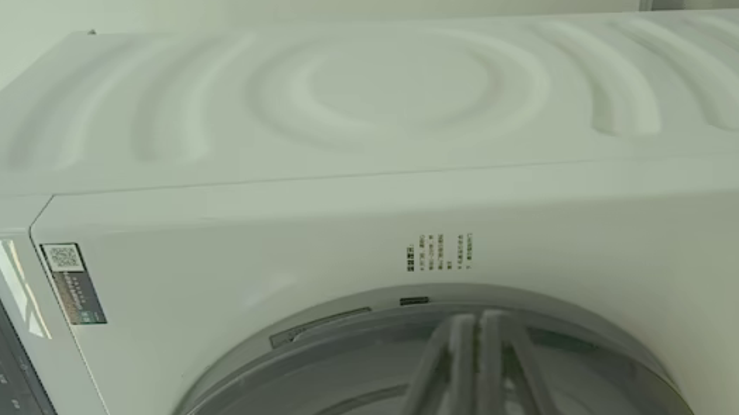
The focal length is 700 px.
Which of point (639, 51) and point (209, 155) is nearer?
point (209, 155)

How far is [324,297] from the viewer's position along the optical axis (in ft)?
1.59

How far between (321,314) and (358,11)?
2.079 ft

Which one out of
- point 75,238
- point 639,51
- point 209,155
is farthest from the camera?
point 639,51

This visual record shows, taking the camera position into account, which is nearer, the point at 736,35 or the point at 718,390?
the point at 718,390

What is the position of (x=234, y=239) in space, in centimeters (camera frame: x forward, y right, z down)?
(46.1, -8.3, 2.1)

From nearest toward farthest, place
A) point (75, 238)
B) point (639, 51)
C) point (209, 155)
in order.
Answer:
point (75, 238), point (209, 155), point (639, 51)

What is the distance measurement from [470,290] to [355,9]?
0.64m

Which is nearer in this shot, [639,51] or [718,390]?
[718,390]

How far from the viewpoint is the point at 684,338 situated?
50.9cm

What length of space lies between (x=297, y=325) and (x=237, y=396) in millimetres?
61

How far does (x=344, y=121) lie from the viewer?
563 millimetres

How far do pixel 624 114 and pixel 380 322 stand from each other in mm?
266

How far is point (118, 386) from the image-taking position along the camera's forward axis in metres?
0.52

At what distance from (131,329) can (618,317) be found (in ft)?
1.12

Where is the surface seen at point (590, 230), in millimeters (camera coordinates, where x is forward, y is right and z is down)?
(456, 148, 15)

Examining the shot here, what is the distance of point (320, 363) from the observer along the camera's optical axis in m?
0.47

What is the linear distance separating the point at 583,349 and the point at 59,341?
35.4cm

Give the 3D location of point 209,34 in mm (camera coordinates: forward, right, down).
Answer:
(765, -161, -177)

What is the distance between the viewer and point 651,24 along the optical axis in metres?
0.76

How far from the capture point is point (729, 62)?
650 millimetres

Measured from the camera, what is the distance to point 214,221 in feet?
1.49

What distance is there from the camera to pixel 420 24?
774 mm
